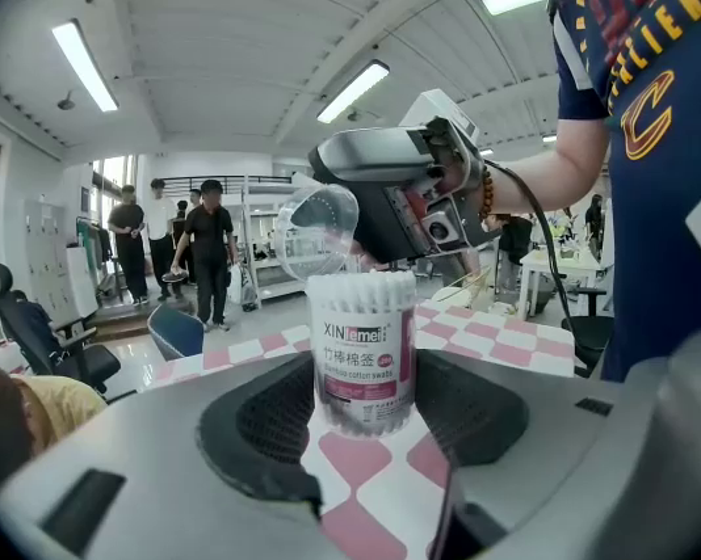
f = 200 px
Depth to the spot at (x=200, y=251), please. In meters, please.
Approximately 2.04 meters.
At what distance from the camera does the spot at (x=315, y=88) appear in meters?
Approximately 1.71 meters.
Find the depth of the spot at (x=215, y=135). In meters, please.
Approximately 2.59 meters.
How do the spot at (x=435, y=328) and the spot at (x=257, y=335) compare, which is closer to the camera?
The spot at (x=435, y=328).
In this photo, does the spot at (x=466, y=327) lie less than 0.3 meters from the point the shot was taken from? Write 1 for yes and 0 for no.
0
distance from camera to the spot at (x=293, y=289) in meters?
Approximately 3.34 meters.
